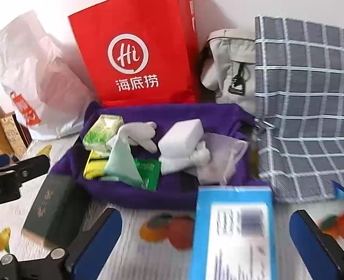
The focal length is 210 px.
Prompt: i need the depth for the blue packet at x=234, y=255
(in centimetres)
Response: roughly 17.7 cm

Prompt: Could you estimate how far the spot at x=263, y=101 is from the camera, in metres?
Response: roughly 0.301 m

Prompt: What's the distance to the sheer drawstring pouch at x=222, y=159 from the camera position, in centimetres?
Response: roughly 31.4 cm

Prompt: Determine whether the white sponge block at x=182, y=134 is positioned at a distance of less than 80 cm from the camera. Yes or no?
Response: yes

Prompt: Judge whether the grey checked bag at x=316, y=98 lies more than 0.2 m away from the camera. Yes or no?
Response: yes

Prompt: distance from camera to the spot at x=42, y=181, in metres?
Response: roughly 0.404 m

